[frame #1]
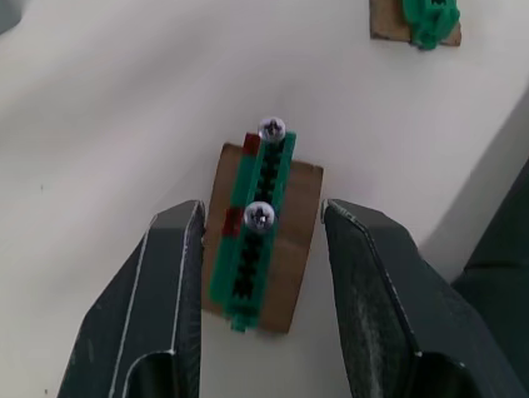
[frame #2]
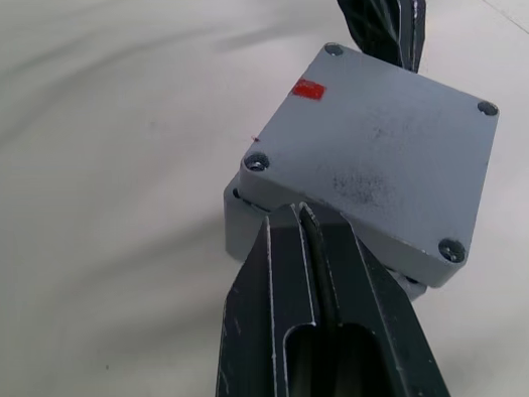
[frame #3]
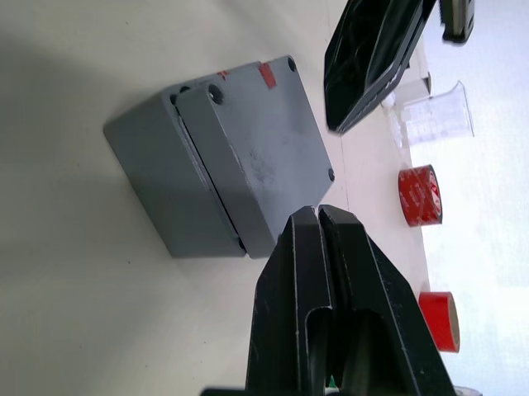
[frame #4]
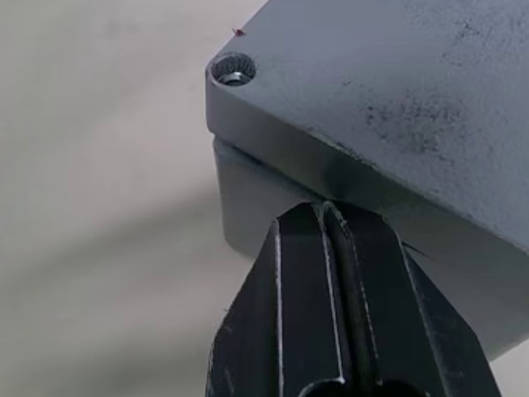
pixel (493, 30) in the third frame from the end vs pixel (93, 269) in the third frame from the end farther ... pixel (493, 30) in the third frame from the end
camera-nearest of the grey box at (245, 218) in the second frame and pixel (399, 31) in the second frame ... the grey box at (245, 218) in the second frame
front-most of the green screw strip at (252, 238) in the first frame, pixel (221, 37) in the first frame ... the green screw strip at (252, 238) in the first frame
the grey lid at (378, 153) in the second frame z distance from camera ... 4.5 inches
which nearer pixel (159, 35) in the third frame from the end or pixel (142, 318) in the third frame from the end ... pixel (142, 318) in the third frame from the end
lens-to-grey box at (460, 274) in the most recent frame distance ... 3.6 inches
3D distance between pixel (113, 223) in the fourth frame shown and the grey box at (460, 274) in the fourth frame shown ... 3.5 inches
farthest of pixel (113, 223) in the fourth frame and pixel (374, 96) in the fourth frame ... pixel (113, 223) in the fourth frame
